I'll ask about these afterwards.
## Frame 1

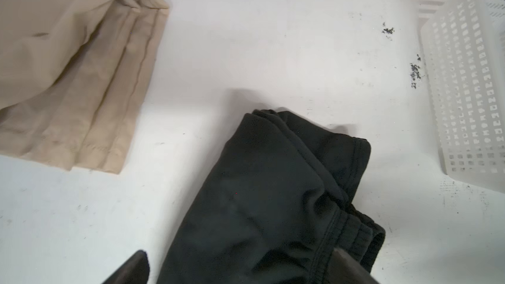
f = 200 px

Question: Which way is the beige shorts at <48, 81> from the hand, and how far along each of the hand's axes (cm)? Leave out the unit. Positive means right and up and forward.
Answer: (-20.8, 4.9, 16.8)

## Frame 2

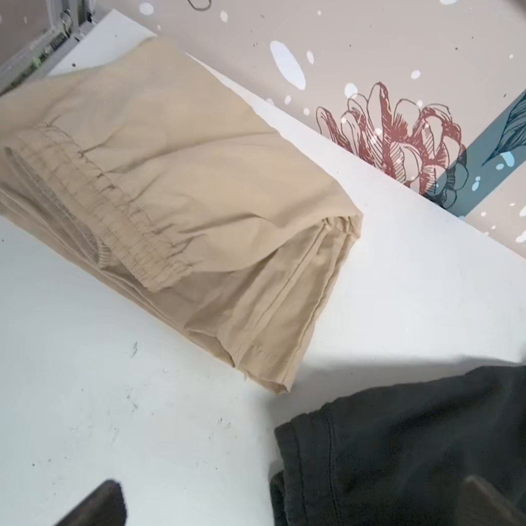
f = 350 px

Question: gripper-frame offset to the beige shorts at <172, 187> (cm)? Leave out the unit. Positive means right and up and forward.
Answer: (-10.3, 3.1, 26.6)

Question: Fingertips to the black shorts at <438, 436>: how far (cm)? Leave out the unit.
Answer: 27.5

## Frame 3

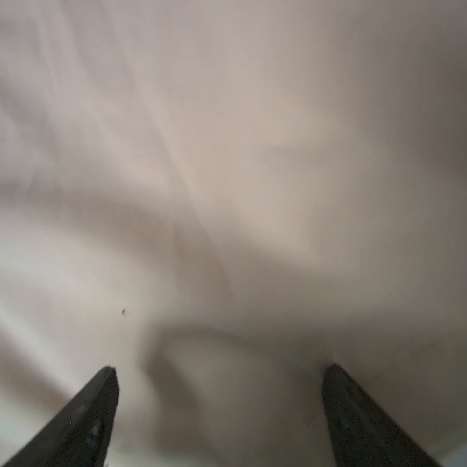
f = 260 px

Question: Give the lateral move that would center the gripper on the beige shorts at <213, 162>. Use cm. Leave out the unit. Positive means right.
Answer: -0.2

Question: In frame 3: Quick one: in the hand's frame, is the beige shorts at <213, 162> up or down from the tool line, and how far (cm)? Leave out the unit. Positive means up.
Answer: 6.3

